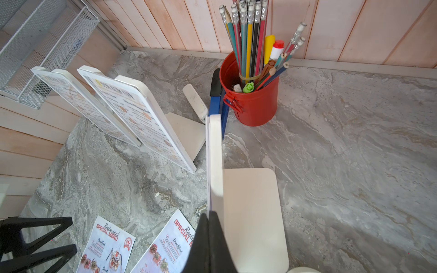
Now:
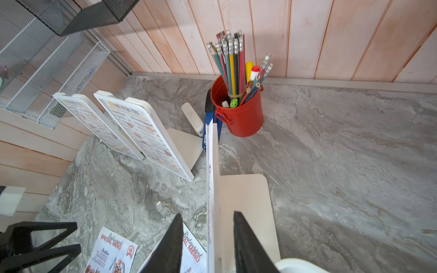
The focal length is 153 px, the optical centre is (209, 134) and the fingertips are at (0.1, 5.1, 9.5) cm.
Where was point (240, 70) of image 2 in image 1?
[258, 45]
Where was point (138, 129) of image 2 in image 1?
[132, 114]
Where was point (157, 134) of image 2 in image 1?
[155, 122]
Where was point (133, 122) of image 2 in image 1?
[126, 106]
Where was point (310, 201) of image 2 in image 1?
[328, 202]
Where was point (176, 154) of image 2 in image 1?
[177, 143]
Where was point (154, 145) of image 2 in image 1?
[152, 133]
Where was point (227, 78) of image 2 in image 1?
[240, 56]
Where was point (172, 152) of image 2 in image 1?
[172, 142]
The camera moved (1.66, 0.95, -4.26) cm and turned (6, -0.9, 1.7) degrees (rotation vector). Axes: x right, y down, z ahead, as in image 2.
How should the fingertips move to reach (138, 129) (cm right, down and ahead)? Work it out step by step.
In image 1: (132, 114)
Lens distortion: small
Corrected for the turn = (132, 114) rotated by (-6, 0.9, -1.7) degrees = (135, 132)
Parallax in x = 135 - 138 = -3 px, too small to triangulate
Depth ≈ 29.9 cm
Right of the camera = (x - centre x) * depth / focal length = (138 - 209) * 29.9 / 153 = -13.9 cm
Down from the camera = (y - centre y) * depth / focal length = (129 - 134) * 29.9 / 153 = -1.0 cm
From the fingertips = (right, down, depth) - fingertips = (-13.9, -1.0, 29.9) - (0.1, 5.1, 9.5) = (-14.0, -6.1, 20.4) cm
Between the fingers? no
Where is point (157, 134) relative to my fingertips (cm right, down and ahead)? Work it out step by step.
In image 1: (155, 122)
Lens distortion: small
Corrected for the turn = (155, 122) rotated by (-6, 0.9, -1.7) degrees = (158, 140)
Parallax in y = 140 - 134 = 6 px, too small to triangulate
Depth ≈ 26.1 cm
Right of the camera ≈ -9.0 cm
Down from the camera ≈ -0.1 cm
From the fingertips = (right, down, depth) - fingertips = (-9.0, -0.1, 26.1) - (0.1, 5.1, 9.5) = (-9.1, -5.2, 16.6) cm
Between the fingers? no
